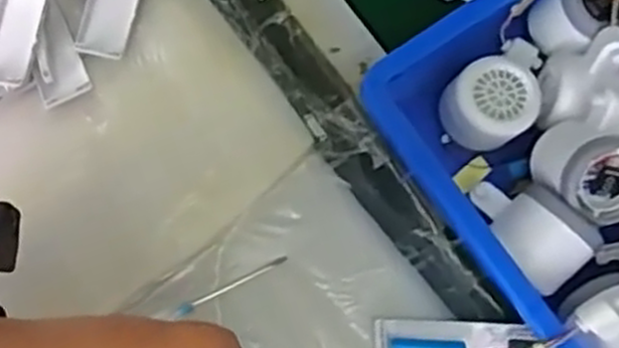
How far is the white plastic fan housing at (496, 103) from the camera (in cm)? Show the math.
Edges: (439, 103), (542, 103)
Real size ≈ 7.3 cm
Size in the image = 542 − 439 = 103 px
Focal length ≈ 760 px
Distance = focal length × real size ÷ size in the image = 760 × 7.3 ÷ 103 = 53.9 cm
